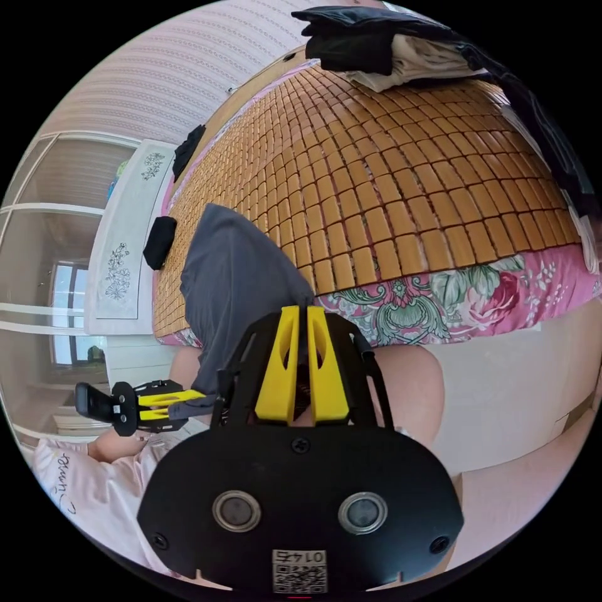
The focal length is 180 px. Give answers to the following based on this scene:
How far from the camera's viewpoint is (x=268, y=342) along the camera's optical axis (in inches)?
3.41

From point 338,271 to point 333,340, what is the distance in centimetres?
10.6

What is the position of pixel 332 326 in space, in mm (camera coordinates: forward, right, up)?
(96, 17, -11)

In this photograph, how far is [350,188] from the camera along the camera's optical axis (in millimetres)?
168

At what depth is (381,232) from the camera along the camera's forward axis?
0.150 meters

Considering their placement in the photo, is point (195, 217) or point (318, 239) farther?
point (195, 217)

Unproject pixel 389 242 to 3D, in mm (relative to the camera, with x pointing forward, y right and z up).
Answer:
(145, 82, 60)

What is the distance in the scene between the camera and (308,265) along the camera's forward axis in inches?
7.80

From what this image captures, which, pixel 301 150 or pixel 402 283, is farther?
pixel 301 150

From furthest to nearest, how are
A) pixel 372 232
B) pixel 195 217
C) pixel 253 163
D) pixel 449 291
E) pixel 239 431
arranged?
1. pixel 195 217
2. pixel 253 163
3. pixel 372 232
4. pixel 449 291
5. pixel 239 431

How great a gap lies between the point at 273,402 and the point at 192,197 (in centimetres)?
77.7

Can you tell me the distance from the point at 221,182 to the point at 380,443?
56.6 cm

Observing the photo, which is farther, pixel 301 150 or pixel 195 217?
pixel 195 217

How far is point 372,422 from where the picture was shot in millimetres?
53

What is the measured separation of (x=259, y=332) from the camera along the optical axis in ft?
0.304

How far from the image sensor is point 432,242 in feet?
0.404

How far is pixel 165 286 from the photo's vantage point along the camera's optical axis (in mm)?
653

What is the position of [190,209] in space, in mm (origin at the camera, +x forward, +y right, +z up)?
(518, -410, 358)

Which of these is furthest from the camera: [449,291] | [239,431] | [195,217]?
[195,217]

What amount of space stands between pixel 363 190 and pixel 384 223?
48mm

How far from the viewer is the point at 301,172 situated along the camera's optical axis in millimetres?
208

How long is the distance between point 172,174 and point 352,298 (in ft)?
6.125

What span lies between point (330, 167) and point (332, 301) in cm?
17.2
